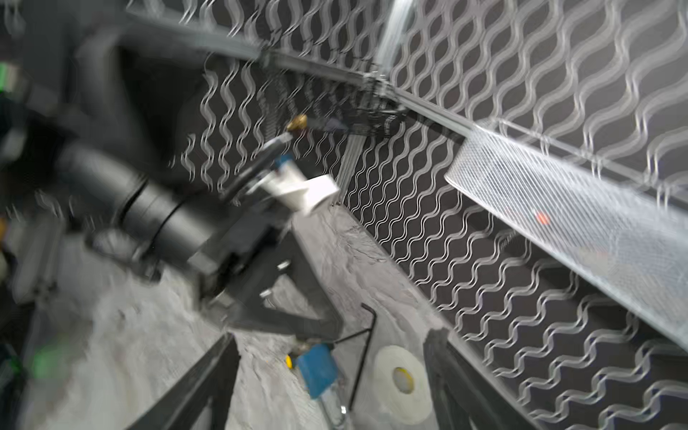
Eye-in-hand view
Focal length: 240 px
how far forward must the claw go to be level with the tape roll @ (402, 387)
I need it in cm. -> Something like 19.1 cm.
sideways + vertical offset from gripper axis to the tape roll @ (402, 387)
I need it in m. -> Shift 0.132 m to the right and 0.381 m down.
